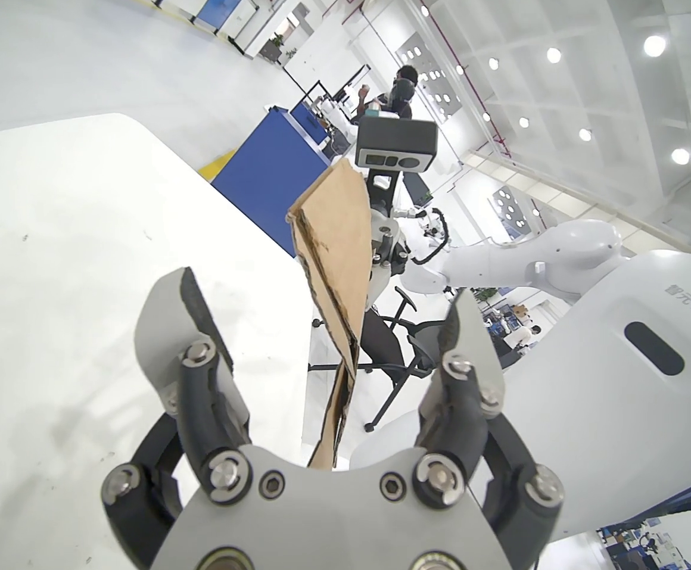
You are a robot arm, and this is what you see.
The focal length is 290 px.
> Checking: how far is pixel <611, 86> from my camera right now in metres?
4.28 meters
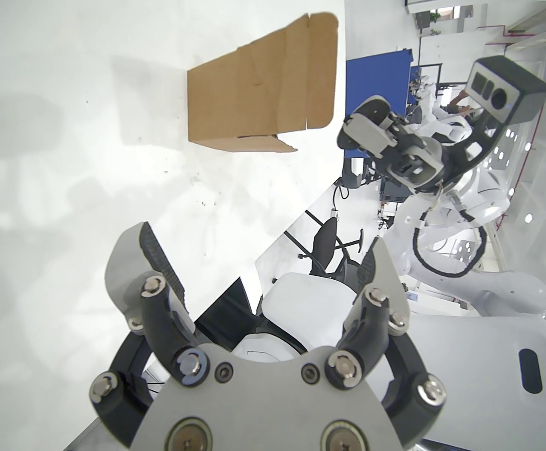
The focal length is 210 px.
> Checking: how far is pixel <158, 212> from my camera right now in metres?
0.24 meters
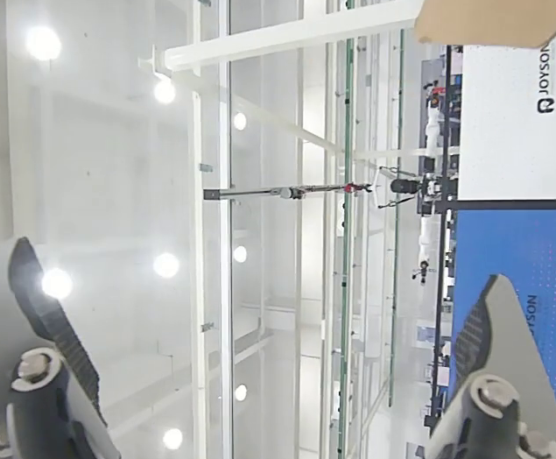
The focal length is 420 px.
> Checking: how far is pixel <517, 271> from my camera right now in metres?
2.38 meters
